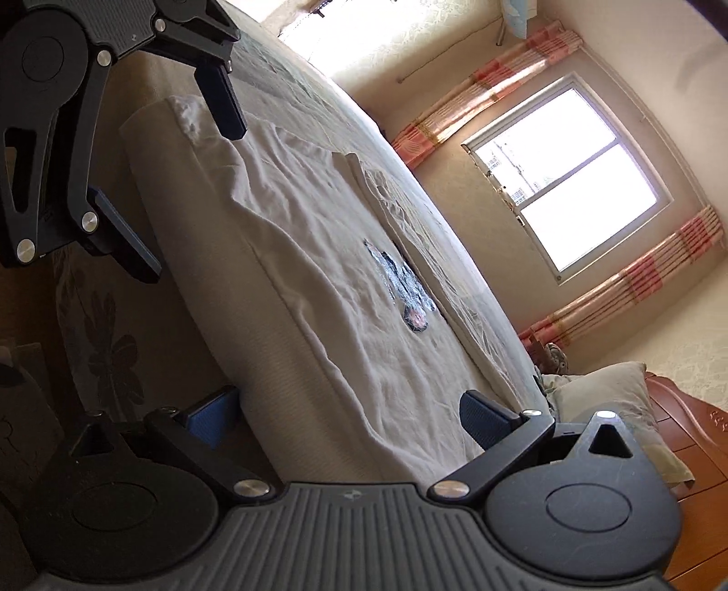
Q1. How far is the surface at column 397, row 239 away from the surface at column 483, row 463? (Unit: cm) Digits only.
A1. 38.3

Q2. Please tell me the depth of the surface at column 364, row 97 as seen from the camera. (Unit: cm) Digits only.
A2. 239.9

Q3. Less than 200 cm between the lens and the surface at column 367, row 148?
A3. Yes.

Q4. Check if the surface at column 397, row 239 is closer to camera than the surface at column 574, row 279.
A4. Yes.

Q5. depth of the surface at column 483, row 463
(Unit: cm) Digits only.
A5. 6.3

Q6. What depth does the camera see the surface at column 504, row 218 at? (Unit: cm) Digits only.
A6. 244.1

